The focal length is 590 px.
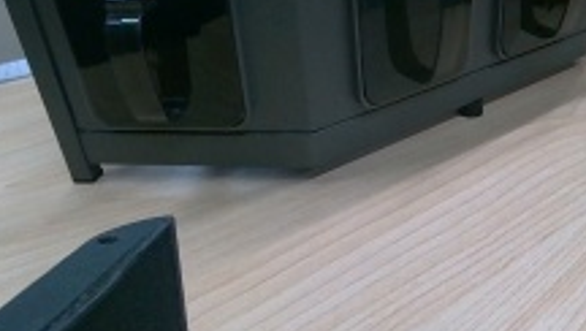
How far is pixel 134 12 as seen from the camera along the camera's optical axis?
27.5 cm

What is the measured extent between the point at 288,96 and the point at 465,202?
0.104 m

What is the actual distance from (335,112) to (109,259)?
0.235 metres

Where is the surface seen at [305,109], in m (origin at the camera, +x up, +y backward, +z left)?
(0.027, -0.301, -0.007)

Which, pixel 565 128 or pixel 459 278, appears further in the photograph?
pixel 565 128

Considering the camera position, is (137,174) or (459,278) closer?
(459,278)

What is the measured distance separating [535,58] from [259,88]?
0.209 metres

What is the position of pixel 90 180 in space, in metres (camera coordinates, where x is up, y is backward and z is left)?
(-0.009, -0.353, 0.111)

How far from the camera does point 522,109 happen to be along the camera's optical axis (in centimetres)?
38.4

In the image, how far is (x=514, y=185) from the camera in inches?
11.91

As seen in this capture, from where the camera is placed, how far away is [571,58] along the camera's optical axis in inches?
16.57

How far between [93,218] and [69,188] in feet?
0.133

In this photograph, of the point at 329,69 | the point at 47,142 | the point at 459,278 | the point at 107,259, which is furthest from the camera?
the point at 47,142

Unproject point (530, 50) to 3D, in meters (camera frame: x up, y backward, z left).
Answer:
(0.078, -0.385, -0.161)

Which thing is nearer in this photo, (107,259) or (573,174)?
(107,259)

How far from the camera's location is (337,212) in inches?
11.71

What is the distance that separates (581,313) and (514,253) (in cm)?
4.5

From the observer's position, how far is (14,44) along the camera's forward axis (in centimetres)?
150.2

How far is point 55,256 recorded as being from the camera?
291 millimetres

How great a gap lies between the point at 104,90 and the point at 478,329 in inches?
8.45

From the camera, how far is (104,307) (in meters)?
0.077

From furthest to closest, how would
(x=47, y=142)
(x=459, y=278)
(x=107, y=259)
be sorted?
(x=47, y=142)
(x=459, y=278)
(x=107, y=259)

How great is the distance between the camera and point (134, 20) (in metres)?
0.272
